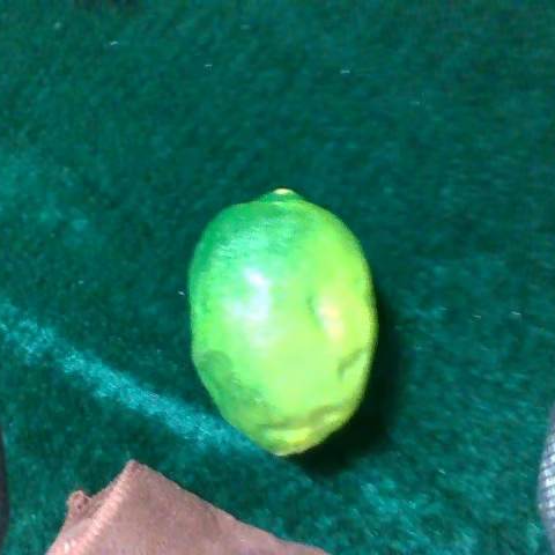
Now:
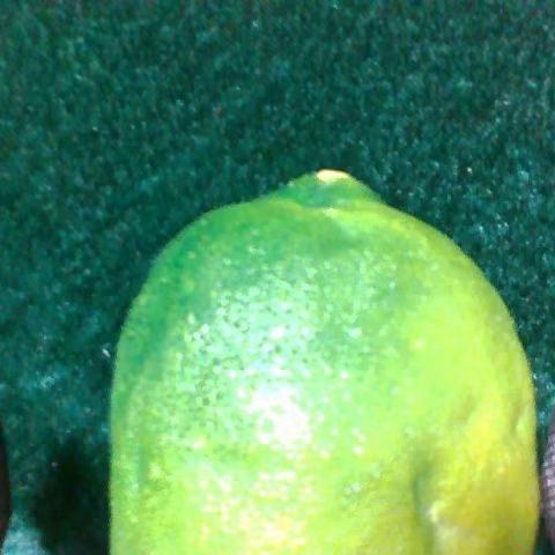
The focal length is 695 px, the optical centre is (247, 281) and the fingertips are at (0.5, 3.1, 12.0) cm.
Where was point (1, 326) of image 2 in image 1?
[128, 283]
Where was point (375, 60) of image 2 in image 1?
[309, 136]
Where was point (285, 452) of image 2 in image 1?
[257, 286]
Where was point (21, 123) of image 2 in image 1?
[132, 179]
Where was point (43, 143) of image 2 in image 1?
[144, 189]
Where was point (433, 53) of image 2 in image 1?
[337, 132]
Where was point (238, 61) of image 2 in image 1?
[240, 141]
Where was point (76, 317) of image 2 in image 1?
[165, 275]
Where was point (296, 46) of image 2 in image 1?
[268, 132]
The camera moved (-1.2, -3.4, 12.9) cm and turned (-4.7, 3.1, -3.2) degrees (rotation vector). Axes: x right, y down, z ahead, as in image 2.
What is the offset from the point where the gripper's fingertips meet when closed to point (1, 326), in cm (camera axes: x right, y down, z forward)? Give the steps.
Match in image 1: (128, 283)
Lens distortion: small
With the camera's turn undone = (128, 283) rotated by (4.7, -3.1, 3.2) degrees = (90, 218)
Disparity in y = 218 - 326 = -108 px
Pixels from centre = 218 - 281 = -63 px
Depth = (focal length × move down - pixels from centre × move ahead) / disparity = (695 × (-3.4) - (-63) × 12.9) / (-108) = (-2363 - (-812.7)) / (-108) = -1550.3 / (-108) = 14.4 cm
Right of the camera = (x - centre x) × depth / focal length = (1 - 247) × 14.4 / 695 = -5.1 cm
Down from the camera = (y - centre y) × depth / focal length = (326 - 281) × 14.4 / 695 = 0.9 cm
From the fingertips = (right, down, depth) - fingertips = (-5.1, 0.9, 14.4) - (0.5, 3.1, 12.0) = (-5.6, -2.2, 2.4) cm
If I closed now, would that point be between the fingertips? no
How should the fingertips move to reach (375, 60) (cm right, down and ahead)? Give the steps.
Match in image 1: (309, 136)
Lens distortion: small
With the camera's turn undone = (309, 136) rotated by (4.7, -3.1, 3.2) degrees = (282, 79)
Disparity in x = 282 - 375 = -93 px
Pixels from centre = 282 - 247 = 35 px
Depth = (focal length × move right - pixels from centre × move ahead) / disparity = (695 × (-1.2) - 35 × 12.9) / (-93) = (-834 - 451.5) / (-93) = -1285.5 / (-93) = 13.8 cm
Right of the camera = (x - centre x) × depth / focal length = (375 - 247) × 13.8 / 695 = 2.5 cm
Down from the camera = (y - centre y) × depth / focal length = (60 - 281) × 13.8 / 695 = -4.4 cm
From the fingertips = (right, down, depth) - fingertips = (2.5, -4.4, 13.8) - (0.5, 3.1, 12.0) = (2.0, -7.5, 1.8) cm
If I closed now, would that point be between the fingertips? no
